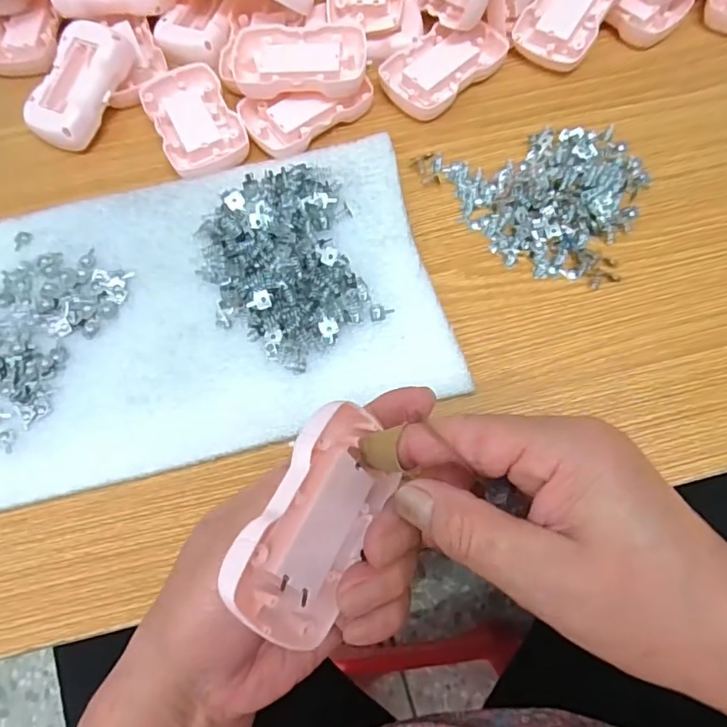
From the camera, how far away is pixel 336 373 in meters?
0.30

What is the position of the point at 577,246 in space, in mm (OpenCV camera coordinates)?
(131, -72, 330)

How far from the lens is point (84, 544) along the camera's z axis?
0.933 ft

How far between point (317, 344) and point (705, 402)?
0.716 ft

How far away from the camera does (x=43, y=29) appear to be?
0.41 metres

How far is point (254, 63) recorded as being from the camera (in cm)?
36.7

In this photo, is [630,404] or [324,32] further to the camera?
[324,32]

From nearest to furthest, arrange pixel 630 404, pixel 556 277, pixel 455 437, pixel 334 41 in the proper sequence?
pixel 455 437
pixel 630 404
pixel 556 277
pixel 334 41

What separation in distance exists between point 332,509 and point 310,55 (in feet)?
1.00

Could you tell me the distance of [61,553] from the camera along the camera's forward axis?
0.927 feet

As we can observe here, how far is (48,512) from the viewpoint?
291 mm

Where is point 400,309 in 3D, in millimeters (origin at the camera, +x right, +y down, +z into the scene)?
(22, -31, 313)

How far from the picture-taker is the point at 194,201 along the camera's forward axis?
348 mm

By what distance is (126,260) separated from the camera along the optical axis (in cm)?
33.7

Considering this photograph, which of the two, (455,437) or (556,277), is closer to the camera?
(455,437)

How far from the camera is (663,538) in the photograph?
16.6 cm

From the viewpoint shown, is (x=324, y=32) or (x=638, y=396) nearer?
(x=638, y=396)

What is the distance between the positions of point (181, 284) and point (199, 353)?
48 mm

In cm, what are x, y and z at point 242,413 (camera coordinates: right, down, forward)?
(-6.6, 2.8, 29.5)

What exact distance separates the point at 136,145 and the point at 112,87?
0.132 feet

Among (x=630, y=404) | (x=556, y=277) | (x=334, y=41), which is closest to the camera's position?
(x=630, y=404)

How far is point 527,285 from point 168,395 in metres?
0.22

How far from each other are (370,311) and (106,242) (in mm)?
178
